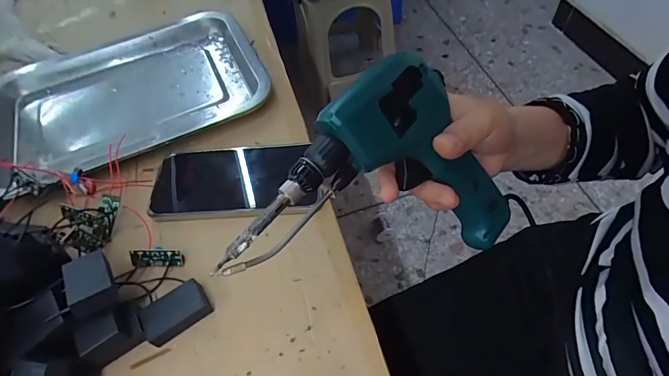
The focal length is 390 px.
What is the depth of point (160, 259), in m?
0.334
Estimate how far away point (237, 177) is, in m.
0.370
